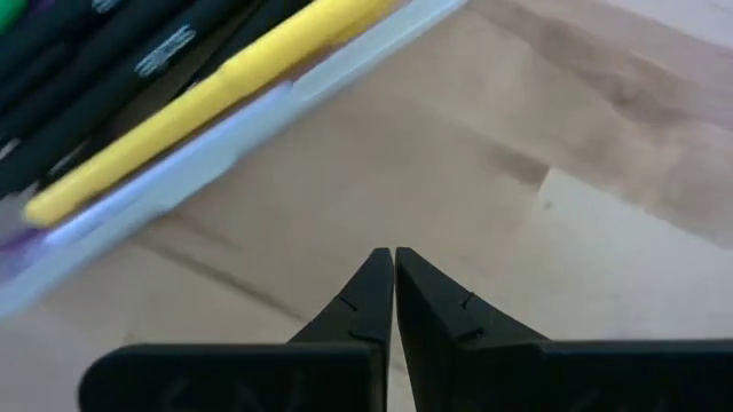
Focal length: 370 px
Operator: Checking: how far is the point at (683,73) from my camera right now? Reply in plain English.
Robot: That's 12 centimeters.
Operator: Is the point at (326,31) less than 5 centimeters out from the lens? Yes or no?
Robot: no
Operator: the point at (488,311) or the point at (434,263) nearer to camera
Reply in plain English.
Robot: The point at (488,311), it seems.
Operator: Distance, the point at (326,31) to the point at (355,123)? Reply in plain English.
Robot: I'd say 3 centimeters.
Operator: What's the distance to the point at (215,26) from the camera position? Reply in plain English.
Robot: Estimated at 12 centimeters.
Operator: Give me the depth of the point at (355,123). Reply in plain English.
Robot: Its depth is about 13 centimeters.
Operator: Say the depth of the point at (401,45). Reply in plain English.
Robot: Approximately 13 centimeters.
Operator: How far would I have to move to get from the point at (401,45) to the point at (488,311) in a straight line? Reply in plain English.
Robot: Somewhere around 10 centimeters.
